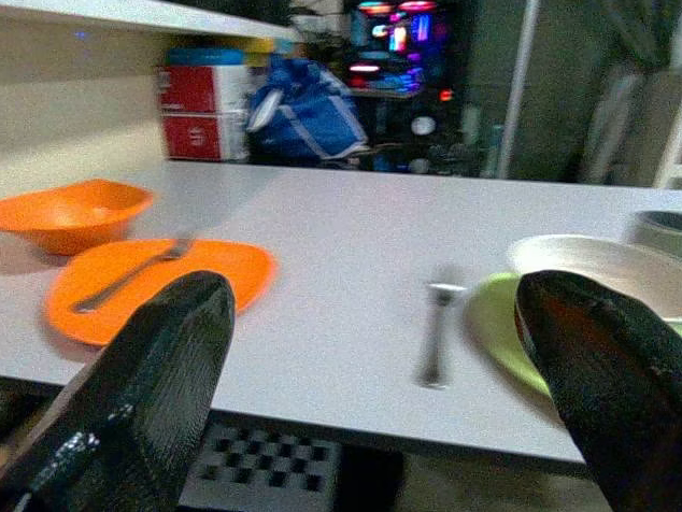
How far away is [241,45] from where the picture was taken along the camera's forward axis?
1.029 metres

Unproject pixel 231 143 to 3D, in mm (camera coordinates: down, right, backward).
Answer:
(-256, -249, -992)

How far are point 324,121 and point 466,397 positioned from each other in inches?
31.53

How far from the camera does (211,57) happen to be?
3.119 feet

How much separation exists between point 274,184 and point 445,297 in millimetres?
478

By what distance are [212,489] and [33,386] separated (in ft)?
1.675

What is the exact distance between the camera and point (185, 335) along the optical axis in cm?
7.3

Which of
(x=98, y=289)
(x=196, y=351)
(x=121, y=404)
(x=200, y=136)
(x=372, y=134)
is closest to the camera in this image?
(x=121, y=404)

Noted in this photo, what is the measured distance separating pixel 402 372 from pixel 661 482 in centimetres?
28.3

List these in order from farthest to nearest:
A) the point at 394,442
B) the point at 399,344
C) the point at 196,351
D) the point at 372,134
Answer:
the point at 372,134 > the point at 399,344 > the point at 394,442 > the point at 196,351

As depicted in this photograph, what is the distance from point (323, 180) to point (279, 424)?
0.600 m

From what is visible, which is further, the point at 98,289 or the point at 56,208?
the point at 56,208

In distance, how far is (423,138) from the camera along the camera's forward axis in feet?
3.716

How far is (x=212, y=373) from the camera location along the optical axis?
0.088 meters

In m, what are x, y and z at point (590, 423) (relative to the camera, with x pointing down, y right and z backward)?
(0.029, 0.044, -0.077)

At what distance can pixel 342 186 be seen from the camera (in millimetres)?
816

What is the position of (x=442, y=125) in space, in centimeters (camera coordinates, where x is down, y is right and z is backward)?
(-33.7, 26.2, -112.1)

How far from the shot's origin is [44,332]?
37.8 centimetres

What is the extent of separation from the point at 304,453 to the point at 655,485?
817 millimetres

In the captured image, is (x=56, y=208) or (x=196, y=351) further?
(x=56, y=208)

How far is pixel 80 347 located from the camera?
359mm

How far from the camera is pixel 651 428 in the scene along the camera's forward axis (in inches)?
2.48

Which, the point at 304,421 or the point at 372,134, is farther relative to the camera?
the point at 372,134
